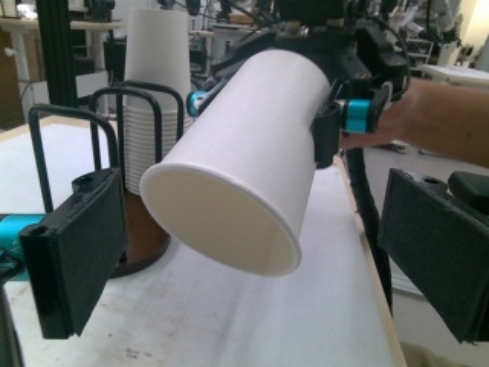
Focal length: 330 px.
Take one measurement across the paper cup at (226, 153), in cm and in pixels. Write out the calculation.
True size: about 5.8 cm
Edges: (177, 145), (314, 169)
Size in the image = sqrt((314 - 177)^2 + (169 - 145)^2) = 139 px
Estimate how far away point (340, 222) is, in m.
0.368
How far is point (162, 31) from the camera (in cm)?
30.2
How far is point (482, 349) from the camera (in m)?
0.931
